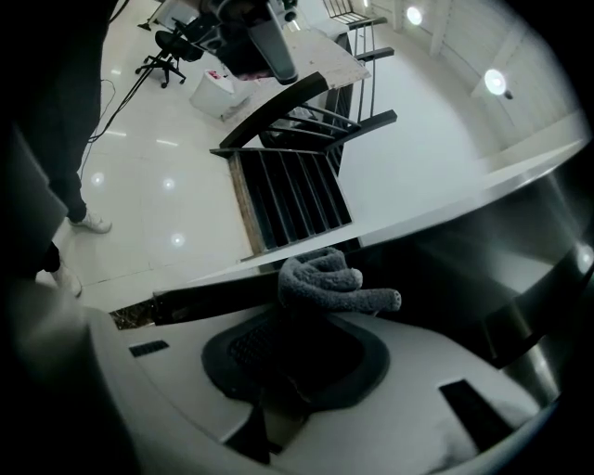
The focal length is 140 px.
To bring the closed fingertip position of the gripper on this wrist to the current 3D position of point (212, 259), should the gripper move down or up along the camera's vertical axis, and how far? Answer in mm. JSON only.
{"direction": "down", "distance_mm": 163}

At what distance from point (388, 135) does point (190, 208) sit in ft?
11.774

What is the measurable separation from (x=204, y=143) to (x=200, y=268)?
4.218 ft

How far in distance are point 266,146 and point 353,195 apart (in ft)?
6.577

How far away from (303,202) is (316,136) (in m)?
1.015

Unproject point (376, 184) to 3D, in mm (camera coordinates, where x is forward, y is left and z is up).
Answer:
(2583, -1629, 973)

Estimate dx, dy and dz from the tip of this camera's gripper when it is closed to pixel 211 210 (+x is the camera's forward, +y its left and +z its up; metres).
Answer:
(0.971, 0.741, 0.232)

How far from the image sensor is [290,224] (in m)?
1.582

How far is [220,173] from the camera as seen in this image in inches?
50.28

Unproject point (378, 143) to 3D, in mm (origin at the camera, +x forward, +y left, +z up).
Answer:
(2426, -1709, 1867)

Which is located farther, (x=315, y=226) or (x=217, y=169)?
(x=315, y=226)

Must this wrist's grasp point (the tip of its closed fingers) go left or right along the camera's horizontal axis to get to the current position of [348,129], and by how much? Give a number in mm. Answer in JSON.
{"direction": "right", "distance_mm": 765}

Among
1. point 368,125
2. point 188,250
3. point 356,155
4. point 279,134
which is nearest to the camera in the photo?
point 188,250

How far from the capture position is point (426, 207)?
2.151m

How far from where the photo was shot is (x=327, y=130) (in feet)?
6.115

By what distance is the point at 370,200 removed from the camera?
2.666m

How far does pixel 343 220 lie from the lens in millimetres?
1986

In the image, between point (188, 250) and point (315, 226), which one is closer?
point (188, 250)

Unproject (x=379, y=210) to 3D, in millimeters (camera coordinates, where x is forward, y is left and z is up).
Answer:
(2588, -1660, 426)

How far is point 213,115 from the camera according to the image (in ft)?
4.377

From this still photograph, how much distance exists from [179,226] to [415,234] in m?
1.170

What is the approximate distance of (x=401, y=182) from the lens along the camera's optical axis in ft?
7.702

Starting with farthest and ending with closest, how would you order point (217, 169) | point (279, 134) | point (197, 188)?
point (279, 134), point (217, 169), point (197, 188)

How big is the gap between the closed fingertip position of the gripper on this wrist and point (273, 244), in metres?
1.357

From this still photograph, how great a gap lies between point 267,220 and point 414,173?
9.771 ft

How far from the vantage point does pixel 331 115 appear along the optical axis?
1375mm

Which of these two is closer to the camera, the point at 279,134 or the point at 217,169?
the point at 217,169
